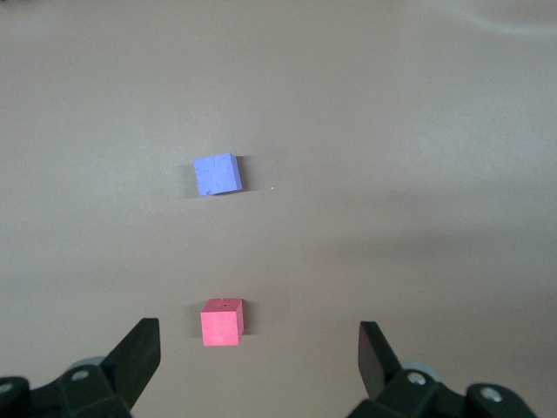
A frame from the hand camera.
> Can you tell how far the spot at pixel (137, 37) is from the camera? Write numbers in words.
Fifty-seven centimetres.
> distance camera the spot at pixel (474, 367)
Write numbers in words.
Sixty-one centimetres.
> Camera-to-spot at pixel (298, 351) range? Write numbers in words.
Sixty-two centimetres.
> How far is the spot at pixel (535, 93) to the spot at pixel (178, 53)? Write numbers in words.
Sixty-one centimetres.
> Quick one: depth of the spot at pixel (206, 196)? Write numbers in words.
Fifty-nine centimetres.
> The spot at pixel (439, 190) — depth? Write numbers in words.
Fifty-eight centimetres.
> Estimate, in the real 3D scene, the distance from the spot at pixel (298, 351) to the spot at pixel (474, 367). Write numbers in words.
Thirty-two centimetres.
